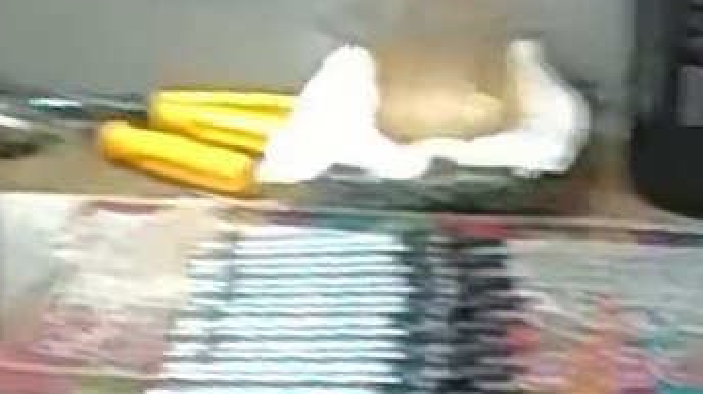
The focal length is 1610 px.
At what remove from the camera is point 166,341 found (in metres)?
0.54

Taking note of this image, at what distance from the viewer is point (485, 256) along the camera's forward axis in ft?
1.90

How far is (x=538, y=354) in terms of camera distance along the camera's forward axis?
1.752 ft

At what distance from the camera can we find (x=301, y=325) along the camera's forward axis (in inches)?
21.27

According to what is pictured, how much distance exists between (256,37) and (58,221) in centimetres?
12.4

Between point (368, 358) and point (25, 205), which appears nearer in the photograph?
point (368, 358)

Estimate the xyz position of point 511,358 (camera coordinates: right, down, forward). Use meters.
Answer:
(0.053, 0.053, 0.531)

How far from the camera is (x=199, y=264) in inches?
22.71

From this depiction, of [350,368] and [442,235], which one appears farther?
[442,235]

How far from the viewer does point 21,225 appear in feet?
2.03

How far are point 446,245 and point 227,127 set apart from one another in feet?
0.44

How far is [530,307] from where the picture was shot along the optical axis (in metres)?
0.56

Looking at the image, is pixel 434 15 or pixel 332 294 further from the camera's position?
pixel 434 15

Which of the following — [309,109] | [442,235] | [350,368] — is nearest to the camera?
[350,368]

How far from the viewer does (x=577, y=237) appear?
1.942 feet

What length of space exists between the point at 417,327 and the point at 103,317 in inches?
4.35

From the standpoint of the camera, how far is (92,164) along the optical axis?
2.160ft

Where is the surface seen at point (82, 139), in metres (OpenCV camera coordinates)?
(-0.110, -0.024, 0.666)

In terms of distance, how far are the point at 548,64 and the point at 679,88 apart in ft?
0.26

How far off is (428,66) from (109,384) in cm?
18.5

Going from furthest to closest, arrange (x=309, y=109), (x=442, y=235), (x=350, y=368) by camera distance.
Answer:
(x=309, y=109)
(x=442, y=235)
(x=350, y=368)

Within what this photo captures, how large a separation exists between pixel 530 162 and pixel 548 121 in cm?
4.2

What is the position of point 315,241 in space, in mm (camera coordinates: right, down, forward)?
(-13, 17, 599)
